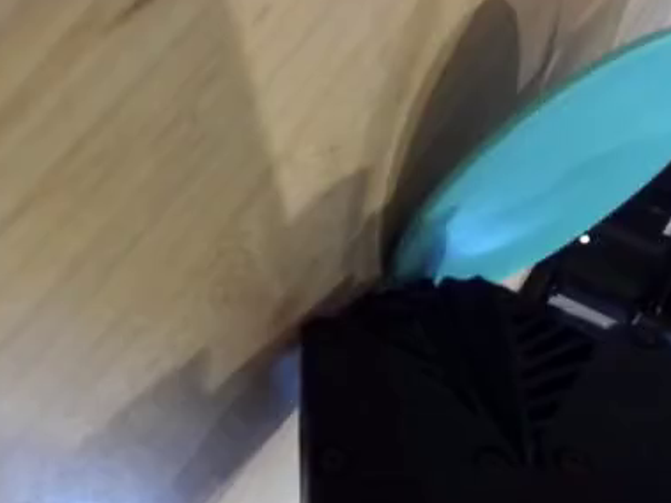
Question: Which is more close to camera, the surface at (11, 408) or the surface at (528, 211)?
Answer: surface at (11, 408)

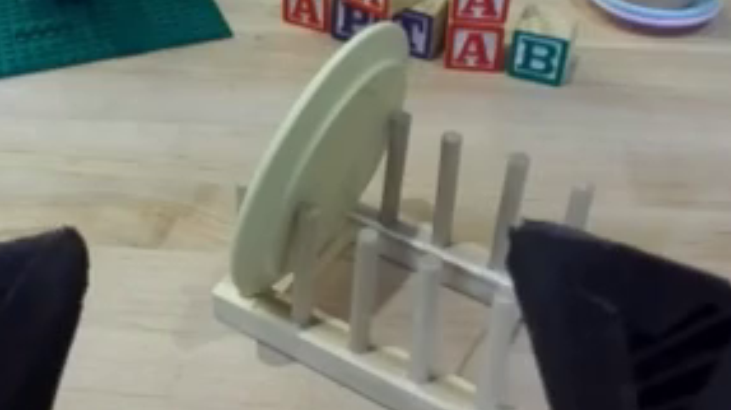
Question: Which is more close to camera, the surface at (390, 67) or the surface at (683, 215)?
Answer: surface at (390, 67)

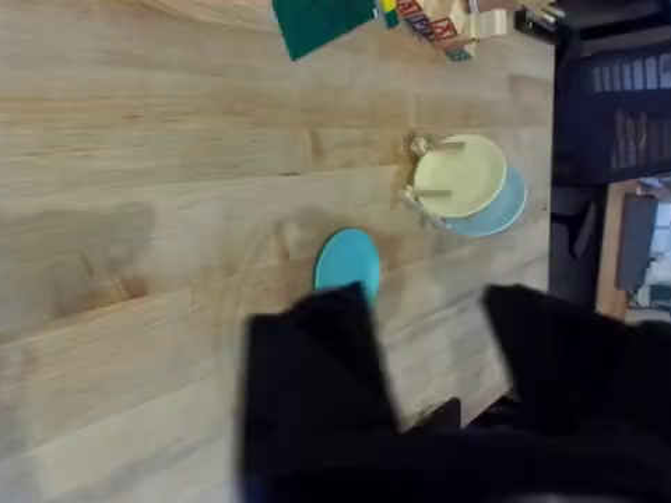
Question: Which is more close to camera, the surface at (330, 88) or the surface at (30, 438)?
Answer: surface at (30, 438)

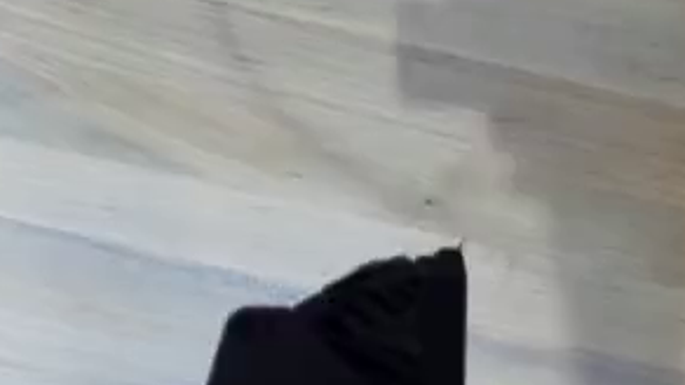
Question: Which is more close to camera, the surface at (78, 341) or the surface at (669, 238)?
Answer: surface at (669, 238)

